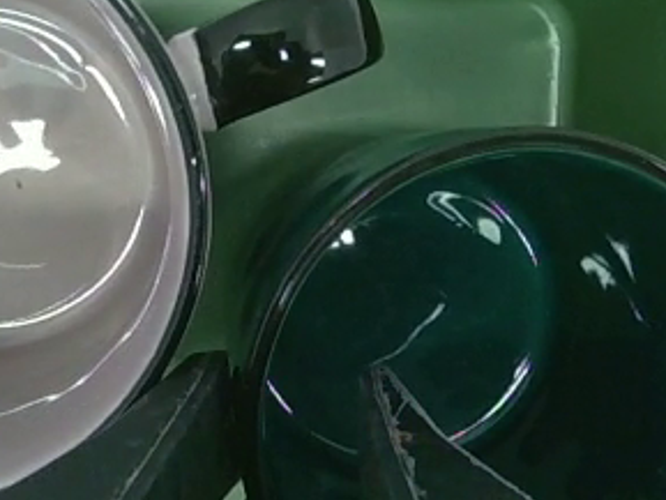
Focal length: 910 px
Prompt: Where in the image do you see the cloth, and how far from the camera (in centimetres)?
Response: I don't see the cloth anywhere in the frame.

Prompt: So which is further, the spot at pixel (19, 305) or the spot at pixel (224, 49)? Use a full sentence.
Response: Of the spot at pixel (19, 305) and the spot at pixel (224, 49), the more remote from the camera is the spot at pixel (19, 305).

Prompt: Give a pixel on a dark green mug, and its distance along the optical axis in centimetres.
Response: (556, 360), 20 centimeters

